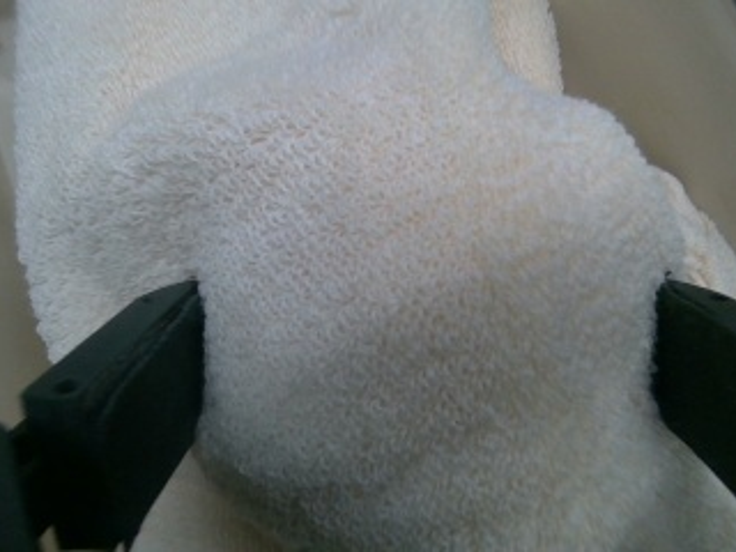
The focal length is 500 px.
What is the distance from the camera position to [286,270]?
3.31 inches

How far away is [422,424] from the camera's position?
0.082 metres

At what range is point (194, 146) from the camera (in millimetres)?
87

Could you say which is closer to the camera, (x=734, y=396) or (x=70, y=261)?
(x=734, y=396)

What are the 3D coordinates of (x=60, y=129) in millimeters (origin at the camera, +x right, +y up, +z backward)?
(-63, 30, -103)

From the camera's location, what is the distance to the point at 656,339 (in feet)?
0.286

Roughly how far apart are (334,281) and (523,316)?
0.103ft

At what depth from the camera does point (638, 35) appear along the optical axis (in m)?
0.124

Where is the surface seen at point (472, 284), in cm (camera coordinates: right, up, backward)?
(1.7, -0.1, -8.0)

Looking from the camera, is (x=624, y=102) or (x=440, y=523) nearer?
(x=440, y=523)

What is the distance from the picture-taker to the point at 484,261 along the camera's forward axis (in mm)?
81

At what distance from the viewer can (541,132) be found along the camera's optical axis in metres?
0.085

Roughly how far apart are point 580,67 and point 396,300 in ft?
0.358

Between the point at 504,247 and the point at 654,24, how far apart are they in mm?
82

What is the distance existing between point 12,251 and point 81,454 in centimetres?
11.9

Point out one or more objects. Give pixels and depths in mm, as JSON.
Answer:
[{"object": "towel", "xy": [403, 277], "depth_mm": 80}]

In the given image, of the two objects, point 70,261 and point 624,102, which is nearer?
point 70,261

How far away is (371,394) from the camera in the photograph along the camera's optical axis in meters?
0.082
